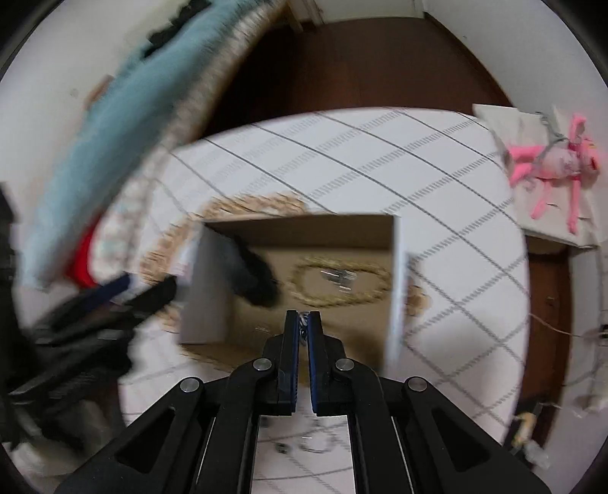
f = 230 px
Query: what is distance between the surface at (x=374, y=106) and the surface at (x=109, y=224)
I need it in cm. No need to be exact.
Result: 100 cm
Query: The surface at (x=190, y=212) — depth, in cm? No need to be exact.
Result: 31 cm
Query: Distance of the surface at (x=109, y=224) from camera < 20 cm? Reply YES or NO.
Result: NO
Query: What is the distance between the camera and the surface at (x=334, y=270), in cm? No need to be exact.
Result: 22 cm
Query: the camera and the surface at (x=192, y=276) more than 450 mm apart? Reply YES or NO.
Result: NO
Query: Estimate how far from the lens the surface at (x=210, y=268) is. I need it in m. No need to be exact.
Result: 0.22 m
